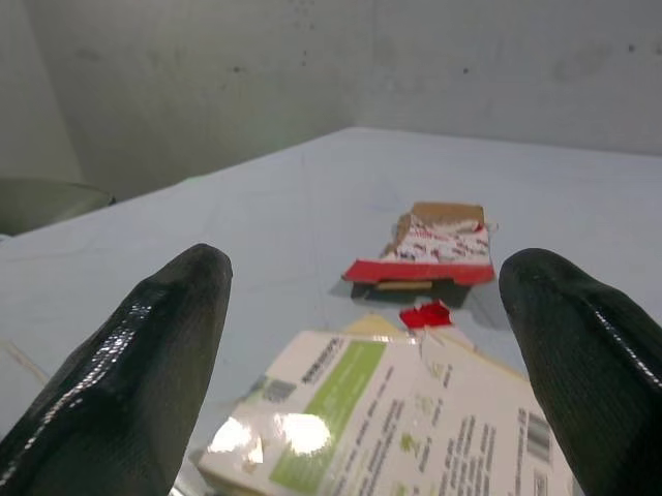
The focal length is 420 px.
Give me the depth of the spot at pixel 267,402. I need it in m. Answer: The spot at pixel 267,402 has a depth from the camera of 0.208m.
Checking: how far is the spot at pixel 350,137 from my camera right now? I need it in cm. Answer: The z-distance from the camera to the spot at pixel 350,137 is 84.6cm.
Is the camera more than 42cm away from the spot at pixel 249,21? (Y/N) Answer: Y.
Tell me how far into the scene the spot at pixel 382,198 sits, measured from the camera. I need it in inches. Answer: The spot at pixel 382,198 is at a depth of 20.1in.
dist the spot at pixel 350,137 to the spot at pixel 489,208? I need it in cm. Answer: The spot at pixel 350,137 and the spot at pixel 489,208 sit about 43.3cm from each other.
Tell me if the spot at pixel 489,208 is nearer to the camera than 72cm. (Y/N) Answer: Y.
